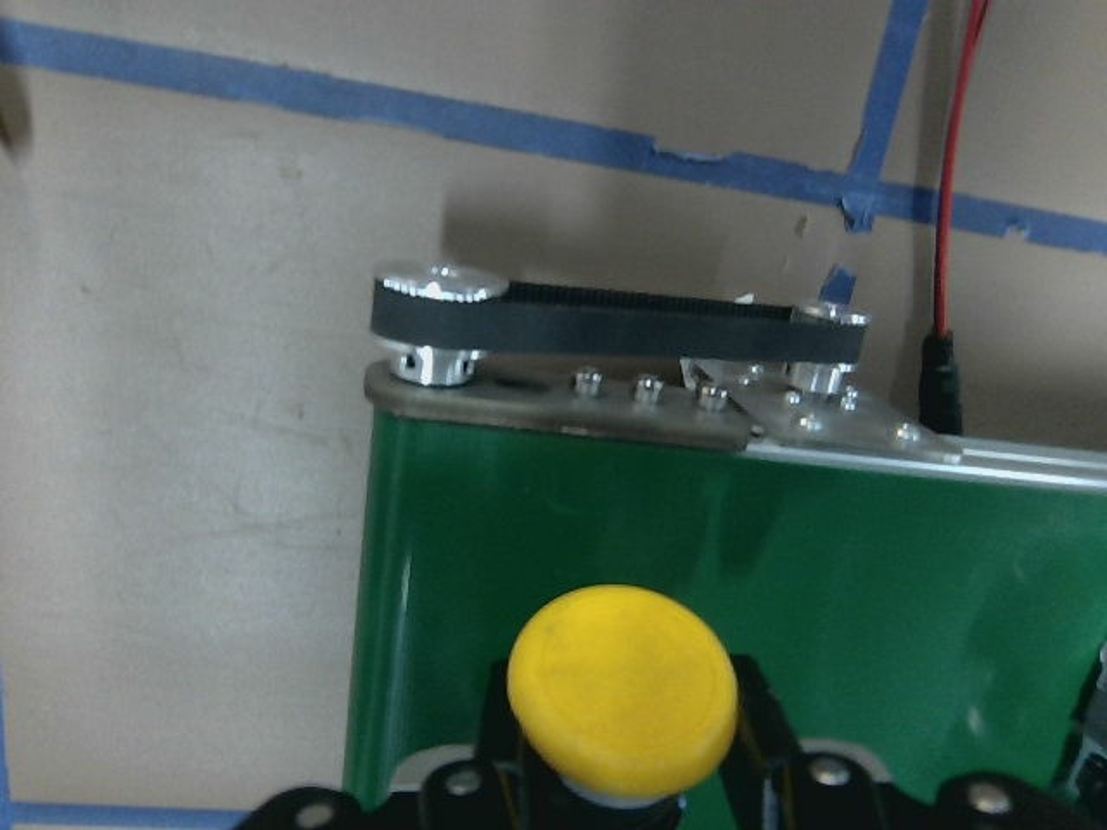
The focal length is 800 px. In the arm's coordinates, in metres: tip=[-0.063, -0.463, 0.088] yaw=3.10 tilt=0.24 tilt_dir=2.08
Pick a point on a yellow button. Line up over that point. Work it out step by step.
Yellow button: pixel (620, 678)
Going straight down, the gripper lands at: (620, 705)
Error right in the picture ≈ -0.004 m
Error up in the picture ≈ 0.019 m
Picture right, in the arm's axes = (cos(yaw), sin(yaw)) = (cos(3.10), sin(3.10)) = (-0.999, 0.042)
Picture up, in the arm's axes = (-sin(yaw), cos(yaw)) = (-0.042, -0.999)
Move = error right · picture right + error up · picture up = -0.004 · (-0.999, 0.042) + 0.019 · (-0.042, -0.999) = (0.003, -0.019) m
Goal = tip + move = (-0.063, -0.463) + (0.003, -0.019) = (-0.060, -0.482) m
Length of the move = √(0.003² + (-0.019)²) = 0.019 m
Lined up to begin with (within 0.02 m)? 0.019 < 0.02, so yes
